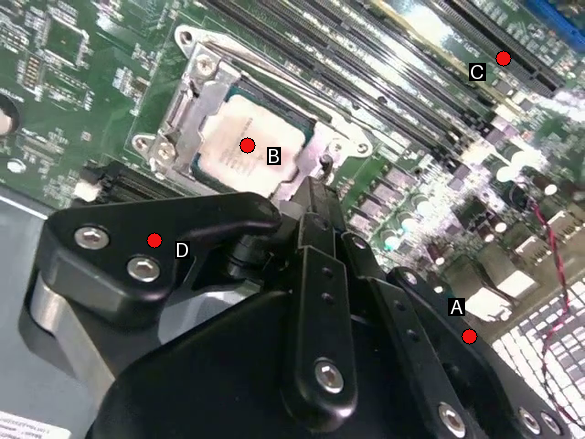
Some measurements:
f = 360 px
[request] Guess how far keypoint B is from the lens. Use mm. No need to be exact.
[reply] 172 mm
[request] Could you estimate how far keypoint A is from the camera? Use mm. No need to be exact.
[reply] 101 mm
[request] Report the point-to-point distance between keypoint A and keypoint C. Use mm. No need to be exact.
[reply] 119 mm
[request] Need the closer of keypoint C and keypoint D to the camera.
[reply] keypoint D
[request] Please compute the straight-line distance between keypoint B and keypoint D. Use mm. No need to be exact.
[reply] 103 mm
